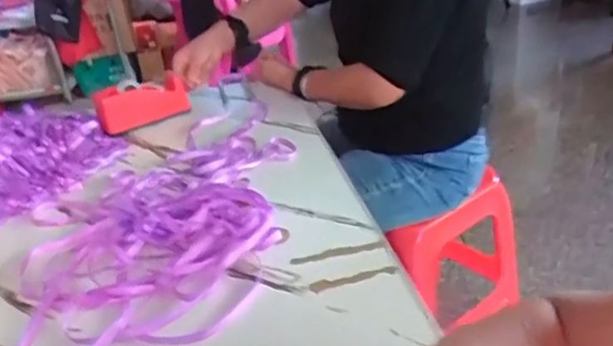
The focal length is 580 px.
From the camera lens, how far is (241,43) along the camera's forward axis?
1148mm

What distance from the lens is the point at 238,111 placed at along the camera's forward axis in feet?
3.612

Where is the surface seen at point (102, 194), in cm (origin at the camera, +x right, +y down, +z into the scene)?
(-27.6, 2.9, 78.1)

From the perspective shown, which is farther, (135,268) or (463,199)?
(463,199)

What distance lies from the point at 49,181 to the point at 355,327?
51.5cm

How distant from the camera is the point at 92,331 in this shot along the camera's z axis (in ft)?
1.792

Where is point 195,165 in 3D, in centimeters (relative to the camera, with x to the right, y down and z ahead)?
(-16.2, -1.0, 84.5)

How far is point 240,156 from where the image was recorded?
2.767 feet

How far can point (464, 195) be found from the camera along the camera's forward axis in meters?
1.081

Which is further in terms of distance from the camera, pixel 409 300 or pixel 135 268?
pixel 135 268

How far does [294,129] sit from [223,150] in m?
0.117

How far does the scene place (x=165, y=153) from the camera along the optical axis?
0.901 meters

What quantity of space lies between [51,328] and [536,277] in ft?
4.552

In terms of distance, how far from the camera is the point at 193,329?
54.9 centimetres

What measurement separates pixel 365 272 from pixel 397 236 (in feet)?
1.837

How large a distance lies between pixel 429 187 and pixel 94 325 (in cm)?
67.3

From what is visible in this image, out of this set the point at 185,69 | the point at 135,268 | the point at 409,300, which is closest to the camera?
the point at 409,300

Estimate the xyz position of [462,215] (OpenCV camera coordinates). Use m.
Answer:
(0.303, 0.083, 1.123)

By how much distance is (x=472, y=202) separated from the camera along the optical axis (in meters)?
1.110

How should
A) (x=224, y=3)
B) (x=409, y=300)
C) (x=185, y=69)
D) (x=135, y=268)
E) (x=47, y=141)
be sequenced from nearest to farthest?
(x=409, y=300)
(x=135, y=268)
(x=47, y=141)
(x=185, y=69)
(x=224, y=3)

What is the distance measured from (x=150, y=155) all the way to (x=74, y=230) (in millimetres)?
230

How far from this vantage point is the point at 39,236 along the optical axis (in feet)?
2.336

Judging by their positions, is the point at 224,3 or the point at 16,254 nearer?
the point at 16,254
